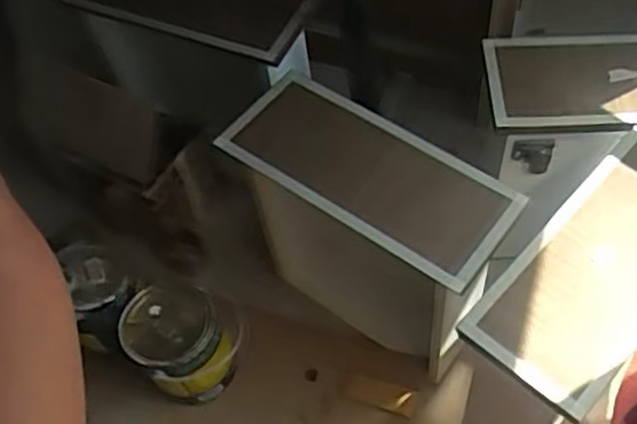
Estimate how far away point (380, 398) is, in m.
1.37
